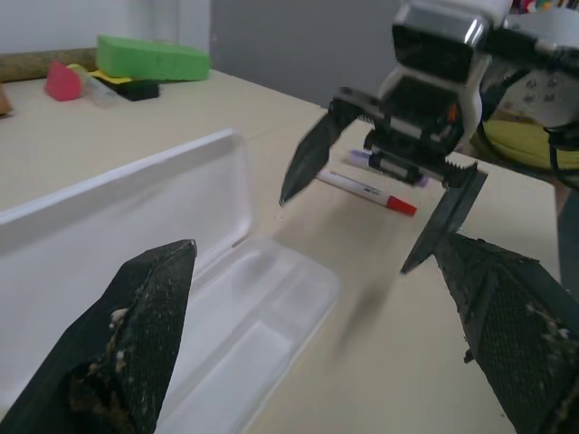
Q: Estimate the camera's range to the point at (223,299). Measure in mm. No need to be exact.
A: 251 mm
Q: Say which is nearer to the lens: the red marker at pixel (371,192) or the pale purple marker at pixel (355,155).
A: the red marker
Q: How far does the camera sit from the point at (160,70) in mm? No need to be exact.
A: 650 mm
Q: Judging from the image, how far is the red marker at pixel (371,192) from the pale purple marker at pixel (355,155) in mm? No need to be exact.
A: 93 mm
